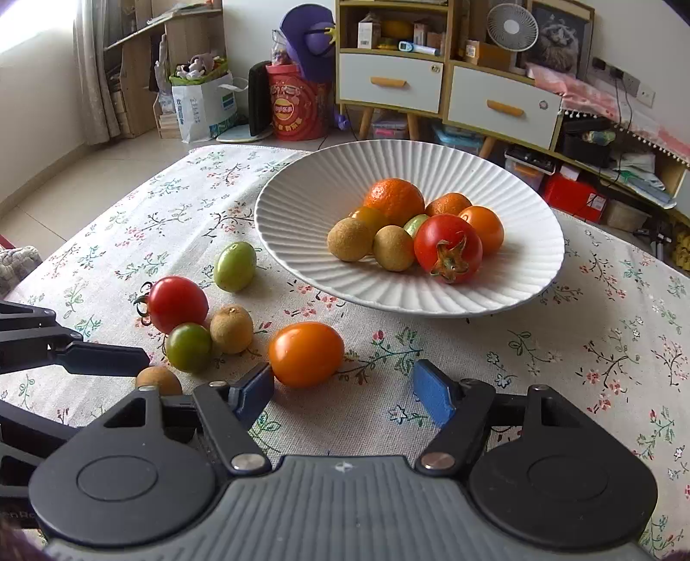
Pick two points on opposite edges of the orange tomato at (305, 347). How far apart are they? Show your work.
True span ≈ 3.1 cm
Edge pixels: (300, 322), (313, 385)
Span in pixels = √((313 − 300)² + (385 − 322)²) = 64 px
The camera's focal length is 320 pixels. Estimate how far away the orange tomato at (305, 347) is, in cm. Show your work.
Distance from the camera = focal length × true span ÷ span in pixels = 320 × 3.1 ÷ 64 = 15.5 cm
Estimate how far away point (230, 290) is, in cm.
19.6
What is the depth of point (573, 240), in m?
0.243
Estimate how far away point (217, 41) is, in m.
1.215
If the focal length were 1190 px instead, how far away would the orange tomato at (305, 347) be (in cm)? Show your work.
Distance from the camera = focal length × true span ÷ span in pixels = 1190 × 3.1 ÷ 64 = 57.6 cm
